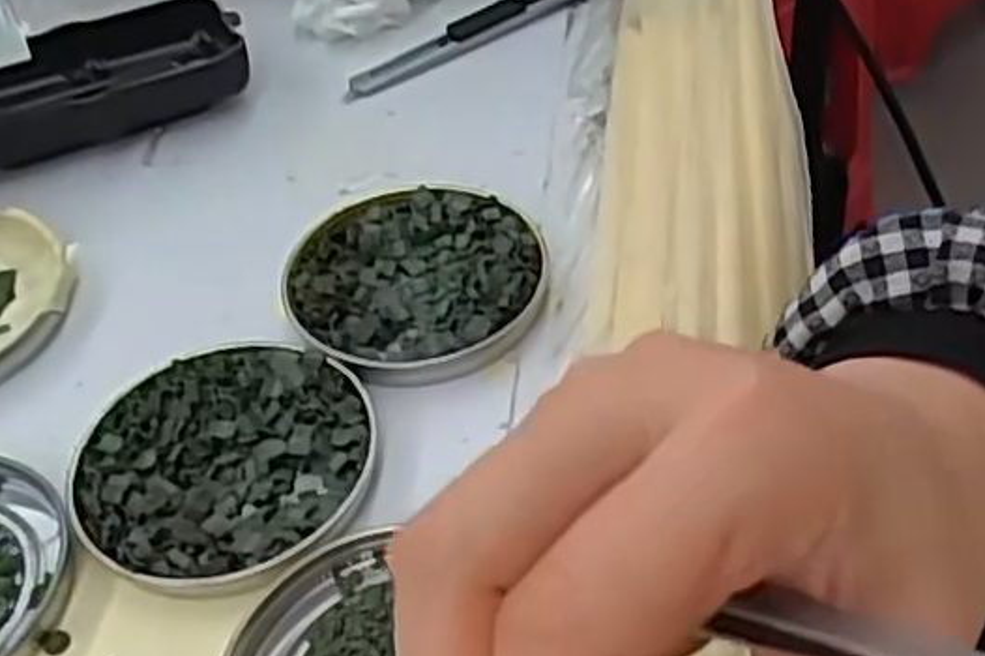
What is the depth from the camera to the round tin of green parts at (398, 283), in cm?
35.3
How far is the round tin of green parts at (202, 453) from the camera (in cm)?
30.7
